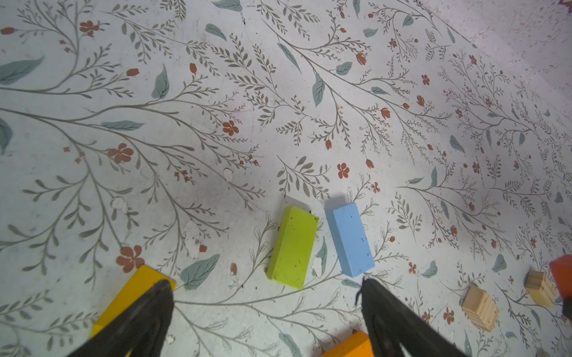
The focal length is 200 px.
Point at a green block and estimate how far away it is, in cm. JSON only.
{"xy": [287, 270], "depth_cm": 16.8}
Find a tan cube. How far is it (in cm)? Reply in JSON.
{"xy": [479, 308], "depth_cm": 22.5}
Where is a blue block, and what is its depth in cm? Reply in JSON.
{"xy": [344, 221], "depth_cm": 19.5}
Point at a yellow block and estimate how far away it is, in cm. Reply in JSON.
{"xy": [145, 277], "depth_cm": 14.5}
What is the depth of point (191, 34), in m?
0.198
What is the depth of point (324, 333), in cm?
18.2
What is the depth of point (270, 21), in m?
0.232
